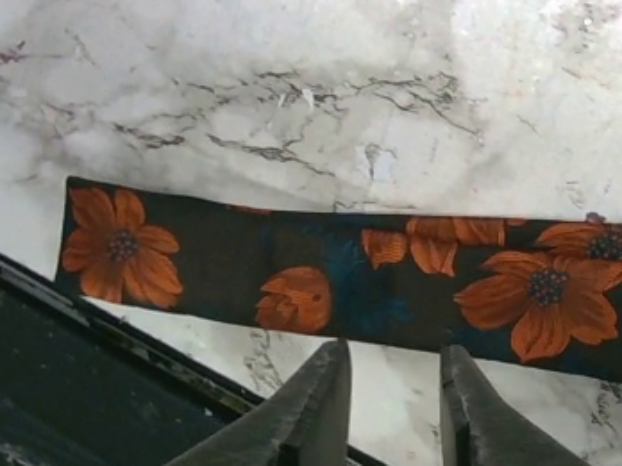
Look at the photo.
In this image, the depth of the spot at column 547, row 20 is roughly 17.7 cm.
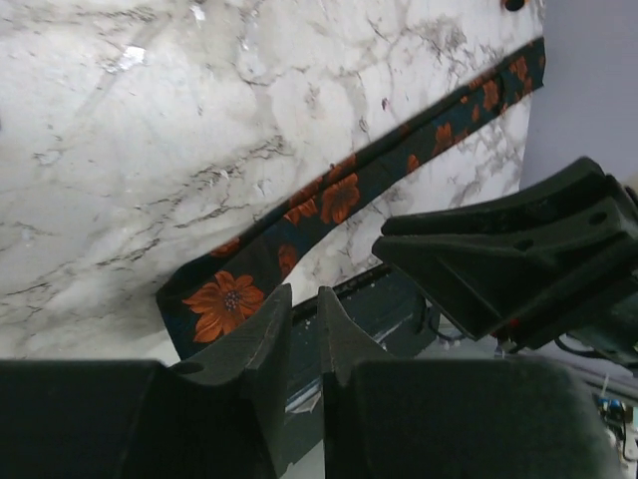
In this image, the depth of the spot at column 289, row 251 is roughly 24.0 cm.
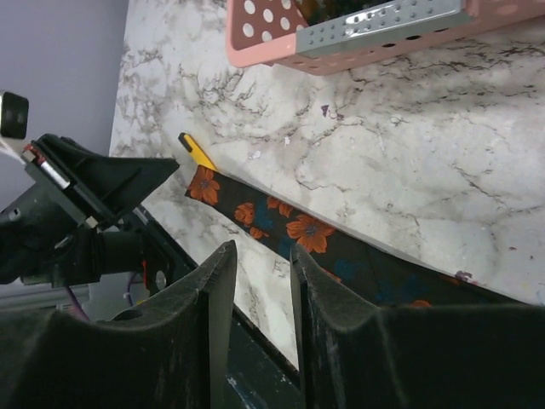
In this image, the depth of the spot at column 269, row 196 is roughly 29.3 cm.
